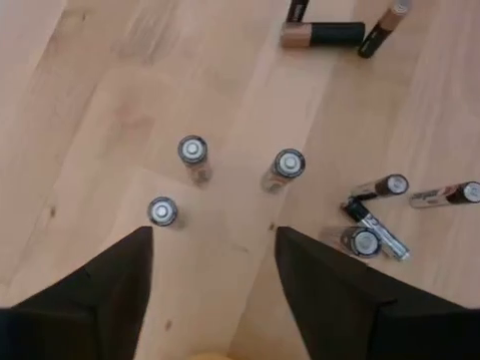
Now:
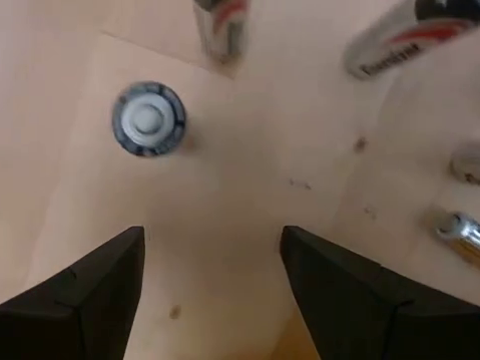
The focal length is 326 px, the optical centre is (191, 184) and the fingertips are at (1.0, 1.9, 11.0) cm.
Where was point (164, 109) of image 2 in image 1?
[168, 208]
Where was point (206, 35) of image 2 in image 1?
[189, 173]
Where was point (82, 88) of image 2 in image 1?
[125, 192]
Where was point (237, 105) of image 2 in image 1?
[206, 204]
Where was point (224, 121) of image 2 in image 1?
[199, 212]
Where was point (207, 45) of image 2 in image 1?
[190, 176]
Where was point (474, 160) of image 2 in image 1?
[328, 236]
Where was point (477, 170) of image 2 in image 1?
[329, 242]
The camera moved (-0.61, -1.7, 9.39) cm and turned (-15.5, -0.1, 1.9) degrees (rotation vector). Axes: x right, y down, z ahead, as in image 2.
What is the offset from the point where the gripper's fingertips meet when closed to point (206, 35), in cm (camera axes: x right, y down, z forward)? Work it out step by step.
Match in image 1: (189, 173)
Lens distortion: small
With the camera's turn undone = (189, 173) rotated by (15.5, 0.1, -1.9) degrees = (188, 82)
Disparity in y = 82 − 35 = 47 px
Pixels from centre = 82 − 184 = -102 px
Depth = (focal length × move down − pixels from centre × move ahead) / disparity = (326 × (-1.7) − (-102) × 9.39) / 47 = (-554.2 − (-957.78)) / 47 = 403.58 / 47 = 8.6 cm
Right of the camera = (x − centre x) × depth / focal length = (206 − 191) × 8.6 / 326 = 0.4 cm
Down from the camera = (y − centre y) × depth / focal length = (35 − 184) × 8.6 / 326 = -3.9 cm
Offset = (right, down, depth) − fingertips = (0.4, -3.9, 8.6) − (1.0, 1.9, 11.0) = (-0.6, -5.8, -2.4) cm
Between the fingers? no
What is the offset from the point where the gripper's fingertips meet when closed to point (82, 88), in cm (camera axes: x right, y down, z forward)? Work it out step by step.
Match in image 1: (125, 192)
Lens distortion: small
With the camera's turn undone = (125, 192) rotated by (15.5, 0.1, -1.9) degrees = (122, 104)
Disparity in x = 122 − 82 = 40 px
Pixels from centre = 122 − 191 = -69 px
Depth = (focal length × move right − pixels from centre × move ahead) / disparity = (326 × (-0.61) − (-69) × 9.39) / 40 = (-198.86 − (-647.91)) / 40 = 449.05 / 40 = 11.2 cm
Right of the camera = (x − centre x) × depth / focal length = (82 − 191) × 11.2 / 326 = -3.7 cm
Down from the camera = (y − centre y) × depth / focal length = (88 − 184) × 11.2 / 326 = -3.3 cm
Offset = (right, down, depth) − fingertips = (-3.7, -3.3, 11.2) − (1.0, 1.9, 11.0) = (-4.7, -5.2, 0.2) cm
Between the fingers? no
